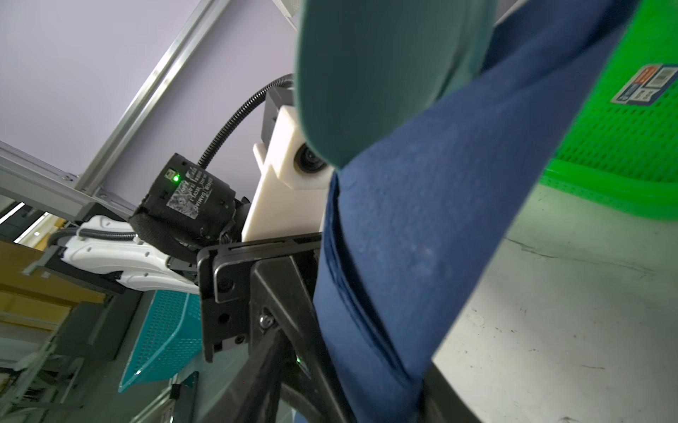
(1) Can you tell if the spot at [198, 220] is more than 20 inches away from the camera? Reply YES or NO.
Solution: NO.
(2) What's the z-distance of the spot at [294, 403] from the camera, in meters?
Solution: ~0.103 meters.
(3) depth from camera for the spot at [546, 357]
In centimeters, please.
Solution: ~22.4 centimeters.
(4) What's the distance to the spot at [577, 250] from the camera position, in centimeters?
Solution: ~24.7 centimeters.
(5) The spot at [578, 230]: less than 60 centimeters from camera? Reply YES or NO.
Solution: YES.
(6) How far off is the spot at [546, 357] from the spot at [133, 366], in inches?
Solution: ~34.0 inches.
